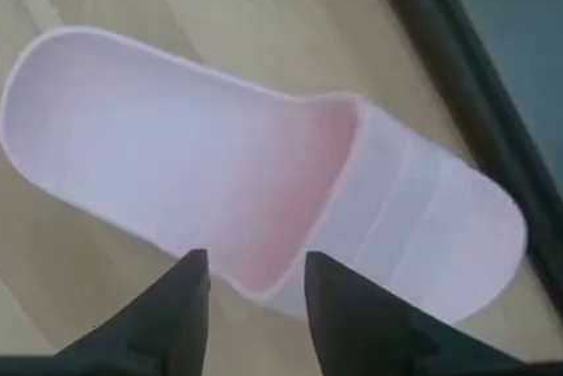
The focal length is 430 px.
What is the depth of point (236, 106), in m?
0.203
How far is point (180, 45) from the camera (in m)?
0.207
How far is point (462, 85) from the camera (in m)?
0.215
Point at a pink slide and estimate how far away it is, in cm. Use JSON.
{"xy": [225, 167], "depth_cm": 20.4}
